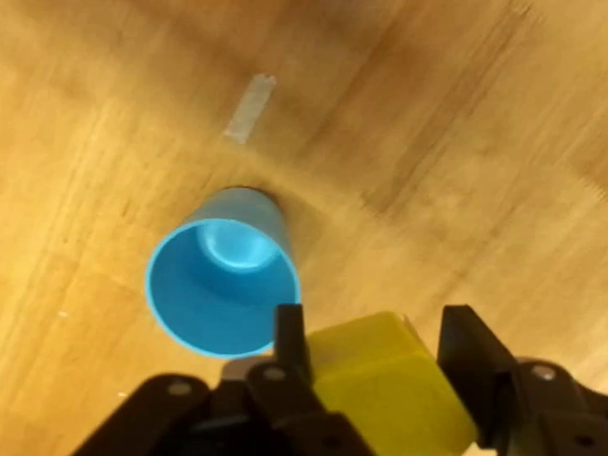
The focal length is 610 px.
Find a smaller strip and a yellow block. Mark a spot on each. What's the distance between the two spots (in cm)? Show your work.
Smaller strip: at (250, 107), depth ≈ 34.4 cm
Yellow block: at (389, 399), depth ≈ 14.2 cm
Offset across the image ≈ 13.8 cm
Depth offset = 34.4 - 14.2 = 20.2 cm
Distance = √(offset across the image² + depth offset²) = √(13.8² + 20.2²) = 24.5 cm
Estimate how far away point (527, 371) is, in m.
0.127
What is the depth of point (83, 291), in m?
0.410
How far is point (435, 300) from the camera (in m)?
0.393
